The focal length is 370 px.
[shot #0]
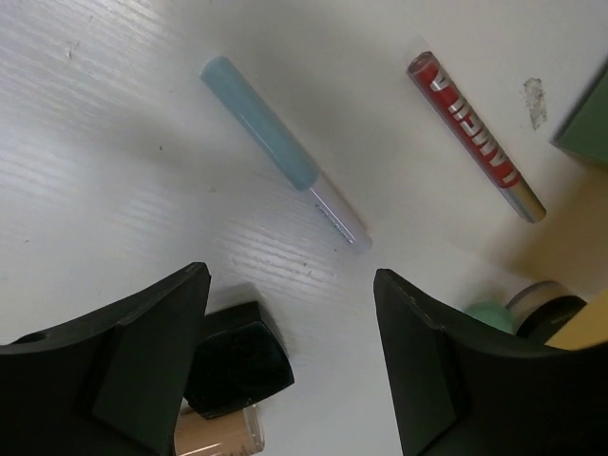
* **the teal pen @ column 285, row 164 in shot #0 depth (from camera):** 17.8 cm
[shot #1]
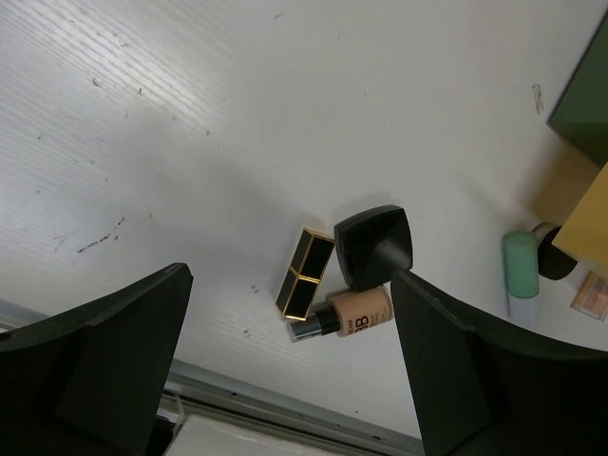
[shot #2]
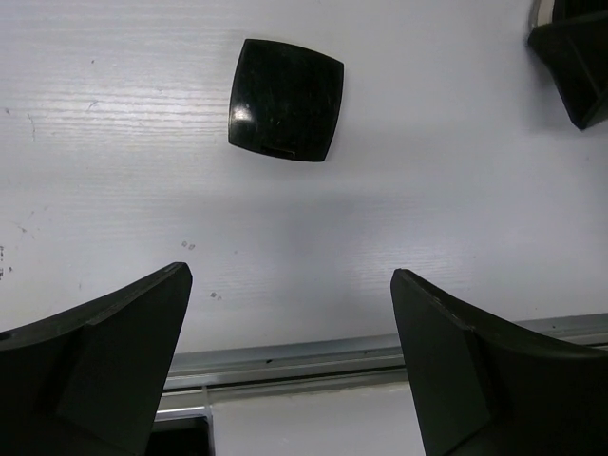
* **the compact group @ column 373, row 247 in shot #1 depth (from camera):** 32.6 cm
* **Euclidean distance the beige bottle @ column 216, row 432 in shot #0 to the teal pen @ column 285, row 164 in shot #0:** 17.2 cm
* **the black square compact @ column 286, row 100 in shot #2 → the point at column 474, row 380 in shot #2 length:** 19.0 cm
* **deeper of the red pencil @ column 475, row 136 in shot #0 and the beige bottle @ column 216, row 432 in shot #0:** the beige bottle
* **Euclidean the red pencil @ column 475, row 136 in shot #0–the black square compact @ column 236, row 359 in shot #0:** 17.8 cm
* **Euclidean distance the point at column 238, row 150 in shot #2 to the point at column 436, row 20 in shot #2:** 15.8 cm
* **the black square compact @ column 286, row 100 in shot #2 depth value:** 22.5 cm
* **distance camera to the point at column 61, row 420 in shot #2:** 7.3 cm
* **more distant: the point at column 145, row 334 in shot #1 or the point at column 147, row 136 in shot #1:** the point at column 147, row 136 in shot #1
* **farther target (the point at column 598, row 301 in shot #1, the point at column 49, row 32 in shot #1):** the point at column 598, row 301 in shot #1
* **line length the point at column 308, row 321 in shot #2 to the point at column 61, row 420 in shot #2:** 22.0 cm
